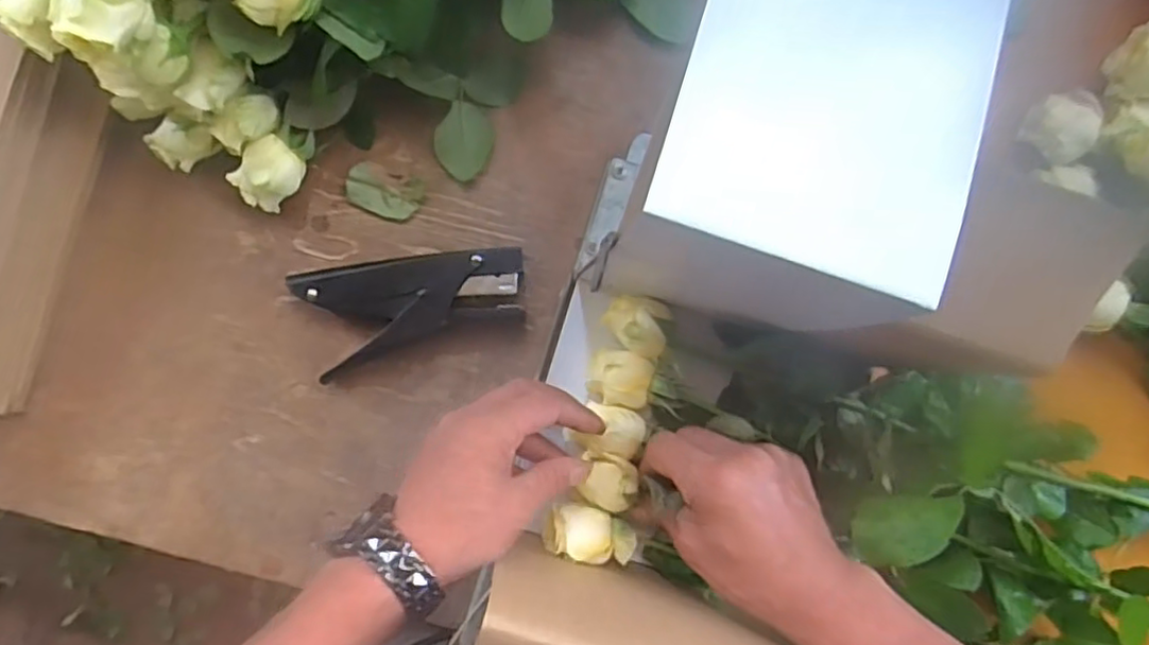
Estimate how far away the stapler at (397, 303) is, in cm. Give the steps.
Edges: (328, 311), (521, 248)
Actual size ≈ 13.8 cm
Size in pixels = sqrt((521 - 328)^2 + (311 - 248)^2) = 203 px
Focal length ≈ 690 px
Distance = focal length * actual size / size in pixels = 690 * 13.8 / 203 = 46.9 cm
